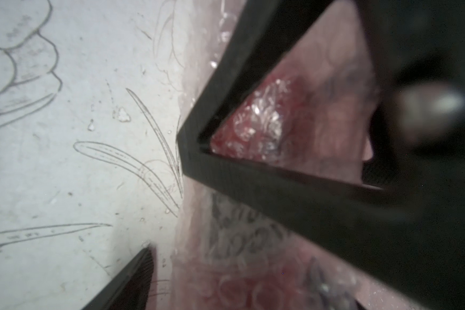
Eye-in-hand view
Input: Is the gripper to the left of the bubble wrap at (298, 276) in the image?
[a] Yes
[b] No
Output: a
